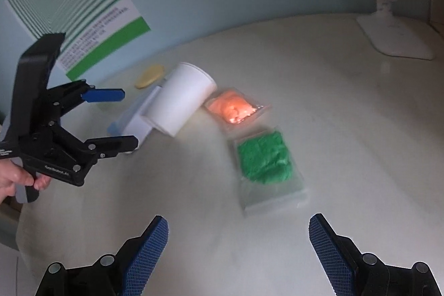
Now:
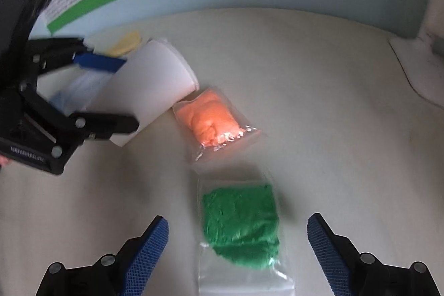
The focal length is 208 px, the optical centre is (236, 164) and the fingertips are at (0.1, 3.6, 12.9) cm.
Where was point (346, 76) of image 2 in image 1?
[321, 57]
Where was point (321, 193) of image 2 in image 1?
[315, 132]
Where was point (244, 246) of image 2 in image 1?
[269, 169]
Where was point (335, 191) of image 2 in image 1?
[324, 129]
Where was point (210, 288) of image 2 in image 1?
[252, 206]
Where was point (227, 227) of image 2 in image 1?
[256, 160]
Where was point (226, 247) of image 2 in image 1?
[258, 174]
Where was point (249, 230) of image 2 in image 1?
[270, 159]
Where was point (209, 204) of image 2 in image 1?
[242, 150]
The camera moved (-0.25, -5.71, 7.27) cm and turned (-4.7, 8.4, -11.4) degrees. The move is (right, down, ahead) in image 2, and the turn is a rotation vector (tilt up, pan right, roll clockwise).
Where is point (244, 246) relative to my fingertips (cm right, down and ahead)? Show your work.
In image 1: (269, 169)
Lens distortion: small
Without the rotation = (269, 169) rotated by (4.7, -8.4, 11.4) degrees = (238, 155)
Parallax in y = 155 - 246 = -91 px
Pixels from centre = 155 - 164 = -9 px
Depth = (focal length * move down - pixels from centre * move ahead) / parallax = (208 * (-5.71) - (-9) * 7.27) / (-91) = (-1187.68 - (-65.43)) / (-91) = -1122.25 / (-91) = 12.3 cm
Right of the camera: about 0.5 cm
Down from the camera: about 5.1 cm
Offset = (right, down, depth) - fingertips = (0.5, 5.1, 12.3) - (0.1, 3.6, 12.9) = (0.4, 1.5, -0.6) cm
Would the fingertips close on that exact spot? maybe
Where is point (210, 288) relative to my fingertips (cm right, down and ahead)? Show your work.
In image 1: (252, 206)
Lens distortion: too large to triangulate
Depth by eye: about 11.6 cm
Right of the camera: about -1.7 cm
Down from the camera: about 8.0 cm
Offset = (right, down, depth) - fingertips = (-1.7, 8.0, 11.6) - (0.1, 3.6, 12.9) = (-1.8, 4.4, -1.3) cm
Would the fingertips close on that exact spot? no
